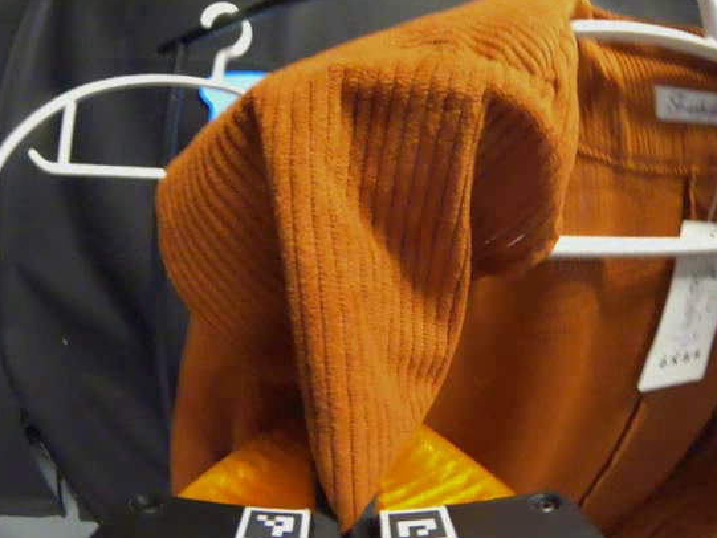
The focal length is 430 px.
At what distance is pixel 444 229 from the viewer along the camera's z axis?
9.0cm

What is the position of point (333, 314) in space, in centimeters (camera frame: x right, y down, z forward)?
(-0.5, 1.1, 8.7)

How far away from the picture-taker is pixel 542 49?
0.089m

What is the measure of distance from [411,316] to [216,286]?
0.047 meters

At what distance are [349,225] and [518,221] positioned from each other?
0.047 m

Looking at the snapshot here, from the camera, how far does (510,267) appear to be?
0.381 ft

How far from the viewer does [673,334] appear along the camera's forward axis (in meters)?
0.158

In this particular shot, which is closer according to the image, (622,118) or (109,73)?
(622,118)

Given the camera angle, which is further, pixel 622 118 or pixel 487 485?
pixel 622 118

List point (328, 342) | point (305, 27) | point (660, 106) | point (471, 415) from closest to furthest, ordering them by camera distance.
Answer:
point (328, 342)
point (660, 106)
point (471, 415)
point (305, 27)

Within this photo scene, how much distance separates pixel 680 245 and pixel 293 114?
0.162 meters

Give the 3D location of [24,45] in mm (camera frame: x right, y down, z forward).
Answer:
(-804, -556, 632)

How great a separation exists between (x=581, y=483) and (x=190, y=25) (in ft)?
2.885

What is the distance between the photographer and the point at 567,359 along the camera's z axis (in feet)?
0.546

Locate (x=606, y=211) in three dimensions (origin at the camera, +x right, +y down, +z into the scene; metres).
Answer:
(0.101, -0.023, 0.151)

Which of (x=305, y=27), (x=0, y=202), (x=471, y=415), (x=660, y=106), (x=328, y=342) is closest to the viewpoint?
(x=328, y=342)

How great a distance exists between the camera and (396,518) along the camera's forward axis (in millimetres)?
74

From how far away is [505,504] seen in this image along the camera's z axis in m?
0.074

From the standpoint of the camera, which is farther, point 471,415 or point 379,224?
point 471,415

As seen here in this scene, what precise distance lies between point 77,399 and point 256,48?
95.5 centimetres

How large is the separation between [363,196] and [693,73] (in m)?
0.167

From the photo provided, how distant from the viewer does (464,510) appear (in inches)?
2.93

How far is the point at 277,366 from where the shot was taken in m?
0.113
